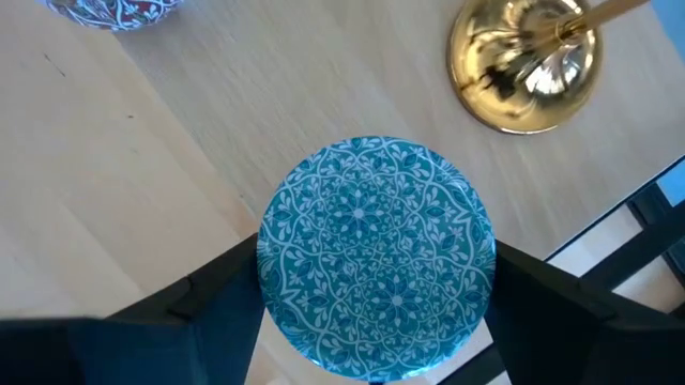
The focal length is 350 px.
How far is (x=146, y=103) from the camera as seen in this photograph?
0.28 meters

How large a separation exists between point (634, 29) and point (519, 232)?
0.336ft

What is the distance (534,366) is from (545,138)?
109mm

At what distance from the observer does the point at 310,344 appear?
0.08 metres

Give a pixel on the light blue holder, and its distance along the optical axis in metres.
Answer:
(375, 257), 0.083 metres

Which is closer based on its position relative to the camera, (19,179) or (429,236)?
(429,236)

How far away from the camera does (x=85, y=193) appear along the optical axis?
0.28 metres

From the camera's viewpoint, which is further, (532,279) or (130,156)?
(130,156)

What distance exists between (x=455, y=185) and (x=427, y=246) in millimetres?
17

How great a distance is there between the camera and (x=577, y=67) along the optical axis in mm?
134

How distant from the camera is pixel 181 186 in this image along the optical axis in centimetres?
28.6

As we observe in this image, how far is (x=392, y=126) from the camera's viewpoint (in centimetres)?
14.7

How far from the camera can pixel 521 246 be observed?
6.11 inches

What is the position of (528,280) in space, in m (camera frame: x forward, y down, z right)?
(0.077, 0.020, 0.041)

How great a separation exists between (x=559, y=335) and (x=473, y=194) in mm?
35

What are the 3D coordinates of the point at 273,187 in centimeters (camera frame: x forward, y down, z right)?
(14.5, -0.2, -2.8)

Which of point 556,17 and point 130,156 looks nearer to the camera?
point 556,17

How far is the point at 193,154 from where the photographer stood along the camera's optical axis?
285 millimetres
